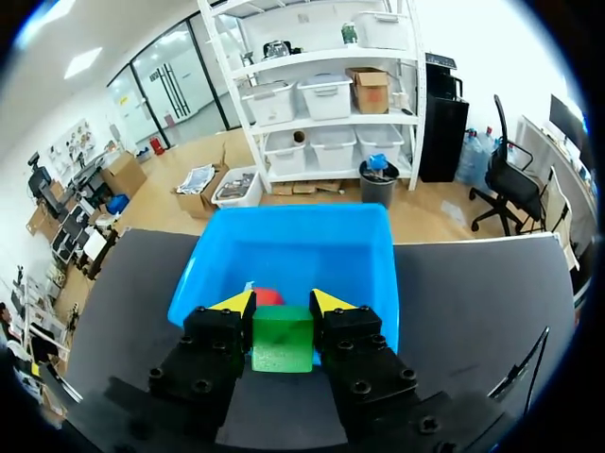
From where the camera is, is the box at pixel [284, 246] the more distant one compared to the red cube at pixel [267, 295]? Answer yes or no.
yes
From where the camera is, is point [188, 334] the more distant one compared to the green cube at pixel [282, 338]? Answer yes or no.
no
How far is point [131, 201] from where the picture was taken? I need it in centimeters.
219.3 cm
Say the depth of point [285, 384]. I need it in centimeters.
16.0 cm
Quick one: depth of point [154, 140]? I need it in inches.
120.0 in
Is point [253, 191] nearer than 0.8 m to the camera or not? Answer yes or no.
no
